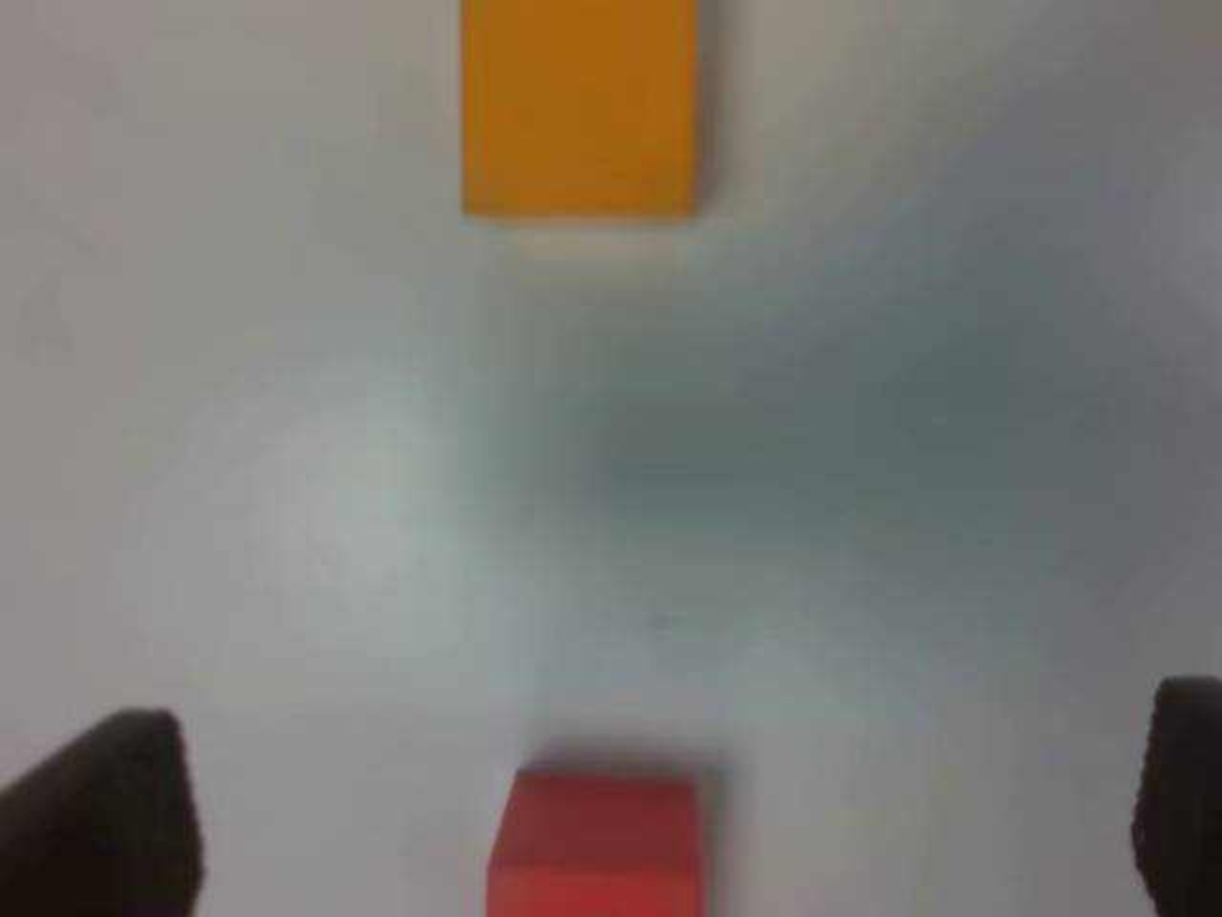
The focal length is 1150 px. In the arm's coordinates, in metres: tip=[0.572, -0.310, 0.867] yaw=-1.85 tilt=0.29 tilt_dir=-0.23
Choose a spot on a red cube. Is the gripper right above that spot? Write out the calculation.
Red cube: pixel (587, 845)
Going straight down, the gripper lands at: (637, 562)
Offset right in the image ~ -0.011 m
Offset up in the image ~ -0.050 m
Image right, in the arm's axes = (cos(yaw), sin(yaw)) = (cos(-1.85), sin(-1.85)) = (-0.276, -0.961)
Image up, in the arm's axes = (-sin(yaw), cos(yaw)) = (0.961, -0.276)
Move = offset right * image right + offset up * image up = -0.011 * (-0.276, -0.961) + (-0.050) * (0.961, -0.276) = (-0.045, 0.024) m
New position = tip + move = (0.572, -0.310) + (-0.045, 0.024) = (0.527, -0.286) m
Length of the move = sqrt((-0.045)**2 + 0.024**2) = 0.051 m
Lined up (within 0.02 m)? 0.051 >= 0.02, so no
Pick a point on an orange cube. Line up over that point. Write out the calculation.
Orange cube: pixel (579, 86)
Going straight down, the gripper lands at: (637, 562)
Offset right in the image ~ -0.010 m
Offset up in the image ~ 0.086 m
Image right, in the arm's axes = (cos(yaw), sin(yaw)) = (cos(-1.85), sin(-1.85)) = (-0.276, -0.961)
Image up, in the arm's axes = (-sin(yaw), cos(yaw)) = (0.961, -0.276)
Move = offset right * image right + offset up * image up = -0.010 * (-0.276, -0.961) + 0.086 * (0.961, -0.276) = (0.085, -0.014) m
New position = tip + move = (0.572, -0.310) + (0.085, -0.014) = (0.657, -0.324) m
Length of the move = sqrt(0.085**2 + (-0.014)**2) = 0.086 m
Lined up before moving (within 0.02 m)? 0.086 >= 0.02, so no
